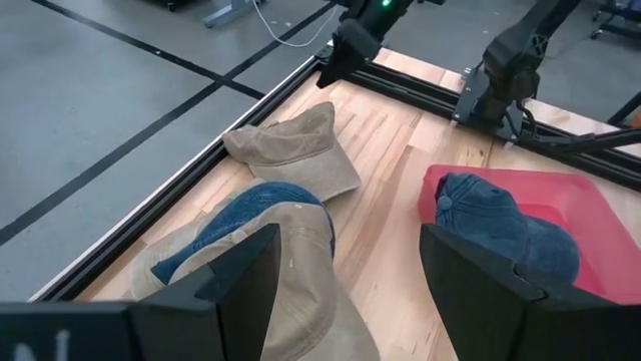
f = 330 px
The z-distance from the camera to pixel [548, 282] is 66mm.
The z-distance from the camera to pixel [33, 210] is 1460mm.
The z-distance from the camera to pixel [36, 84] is 2004mm.
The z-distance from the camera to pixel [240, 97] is 2072mm.
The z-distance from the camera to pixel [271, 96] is 628mm.
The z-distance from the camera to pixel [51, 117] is 1840mm.
